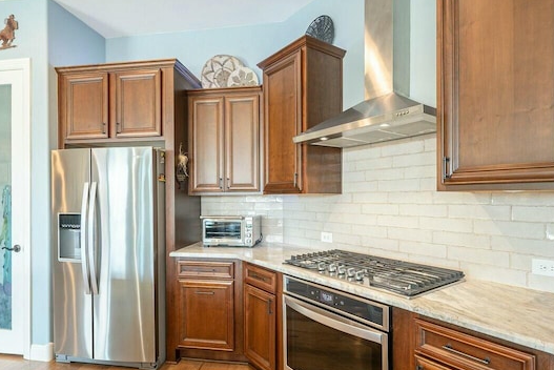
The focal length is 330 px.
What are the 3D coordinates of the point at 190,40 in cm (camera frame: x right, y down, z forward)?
(-92, -154, 361)

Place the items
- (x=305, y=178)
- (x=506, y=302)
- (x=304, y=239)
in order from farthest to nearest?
(x=304, y=239), (x=305, y=178), (x=506, y=302)

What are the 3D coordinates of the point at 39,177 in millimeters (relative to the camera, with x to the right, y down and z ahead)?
(-2087, -67, 2920)

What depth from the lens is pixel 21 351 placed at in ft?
9.44

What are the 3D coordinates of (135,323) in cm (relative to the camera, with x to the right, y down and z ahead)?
(-114, 112, 265)

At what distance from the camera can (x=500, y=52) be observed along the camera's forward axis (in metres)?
1.48

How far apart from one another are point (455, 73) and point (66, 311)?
3.25 m

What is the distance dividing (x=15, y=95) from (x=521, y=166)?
3769 mm

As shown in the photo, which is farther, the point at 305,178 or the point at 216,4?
the point at 216,4

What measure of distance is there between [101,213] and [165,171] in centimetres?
61

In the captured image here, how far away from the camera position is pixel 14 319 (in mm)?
2908

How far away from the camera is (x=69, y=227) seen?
9.11ft

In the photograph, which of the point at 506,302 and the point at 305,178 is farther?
the point at 305,178

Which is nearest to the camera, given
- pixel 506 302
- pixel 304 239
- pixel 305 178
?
pixel 506 302

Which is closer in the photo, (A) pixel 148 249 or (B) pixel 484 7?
(B) pixel 484 7

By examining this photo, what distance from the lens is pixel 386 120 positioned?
1827mm

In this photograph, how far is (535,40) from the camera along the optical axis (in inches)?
54.2

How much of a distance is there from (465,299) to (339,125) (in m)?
1.15

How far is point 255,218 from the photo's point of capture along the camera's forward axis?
10.5ft

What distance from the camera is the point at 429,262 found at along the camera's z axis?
215 cm

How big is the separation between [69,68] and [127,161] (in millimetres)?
1115

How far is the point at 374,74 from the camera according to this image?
2.28m

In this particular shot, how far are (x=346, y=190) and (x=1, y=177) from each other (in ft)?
10.1
